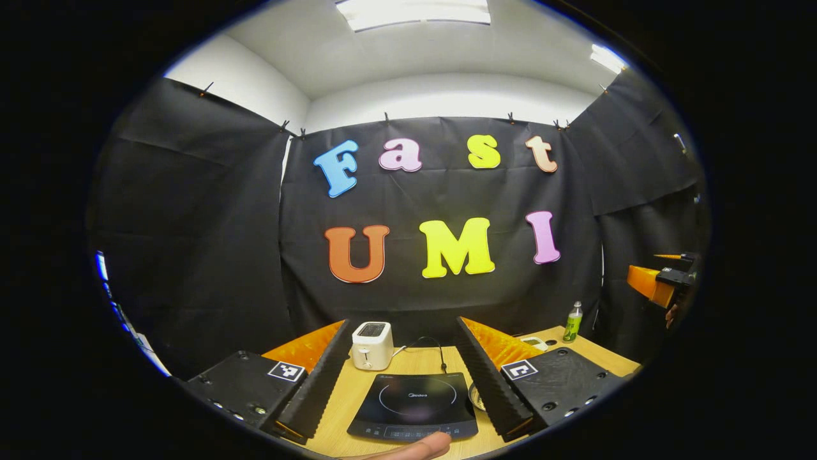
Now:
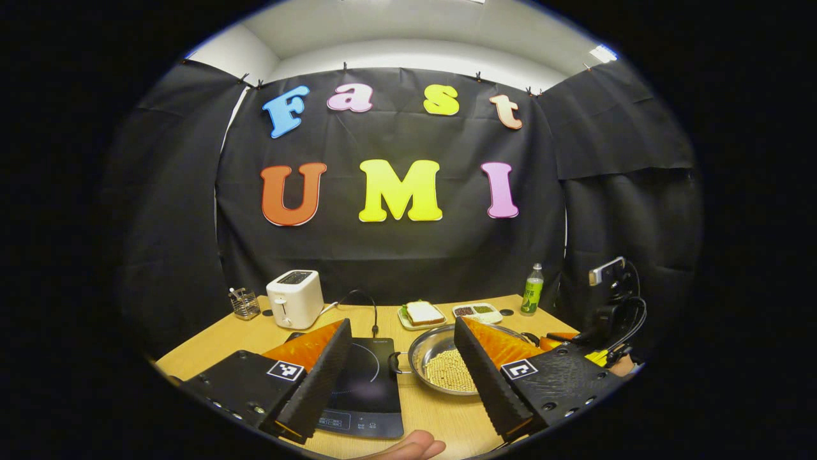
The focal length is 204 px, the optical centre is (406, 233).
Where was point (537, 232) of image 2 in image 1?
[576, 270]
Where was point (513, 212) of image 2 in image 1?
[555, 256]
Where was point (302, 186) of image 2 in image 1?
[368, 248]
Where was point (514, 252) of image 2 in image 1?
[557, 290]
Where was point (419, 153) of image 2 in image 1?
[470, 210]
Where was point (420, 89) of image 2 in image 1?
[462, 141]
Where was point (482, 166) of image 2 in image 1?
[527, 217]
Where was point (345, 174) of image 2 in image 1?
[406, 236]
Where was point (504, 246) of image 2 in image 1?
[549, 288]
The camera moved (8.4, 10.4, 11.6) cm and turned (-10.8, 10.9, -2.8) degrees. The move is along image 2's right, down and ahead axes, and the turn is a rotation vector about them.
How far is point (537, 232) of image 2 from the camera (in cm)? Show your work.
Same point in image 1: (576, 270)
Lens distortion: too large to triangulate
Depth ~ 83.0 cm
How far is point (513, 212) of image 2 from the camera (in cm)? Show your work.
Same point in image 1: (555, 256)
Lens distortion: too large to triangulate
Depth ~ 83.7 cm
